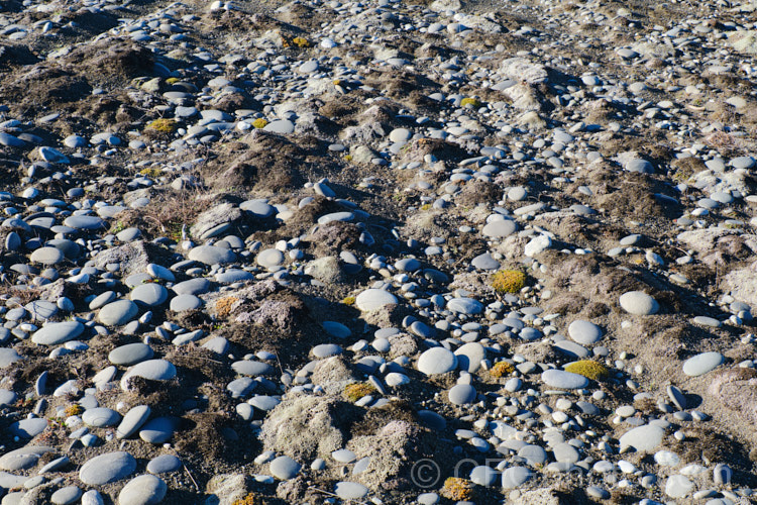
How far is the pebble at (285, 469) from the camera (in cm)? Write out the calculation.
Endpoints: (269, 467), (300, 467)
Physical span ≈ 19.8 cm
Span in pixels = 300 - 269 = 31 px
Focal length ≈ 600 px
Distance from the camera = focal length · physical span / span in pixels = 600 · 19.8 / 31 = 383.2 cm
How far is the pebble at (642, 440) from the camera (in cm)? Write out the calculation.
Endpoints: (621, 436), (662, 441)
Physical span ≈ 27.7 cm
Span in pixels = √((662 - 621)² + (441 - 436)²) = 41 px
Distance from the camera = focal length · physical span / span in pixels = 600 · 27.7 / 41 = 405.4 cm
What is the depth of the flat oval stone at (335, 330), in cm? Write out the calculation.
Endpoints: (322, 324), (351, 334)
Physical span ≈ 26.3 cm
Span in pixels = √((351 - 322)² + (334 - 324)²) = 31 px
Distance from the camera = focal length · physical span / span in pixels = 600 · 26.3 / 31 = 509.0 cm
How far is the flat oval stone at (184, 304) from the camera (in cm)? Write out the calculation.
Endpoints: (169, 306), (202, 300)
Physical span ≈ 28.7 cm
Span in pixels = √((202 - 169)² + (306 - 300)²) = 34 px
Distance from the camera = focal length · physical span / span in pixels = 600 · 28.7 / 34 = 506.5 cm
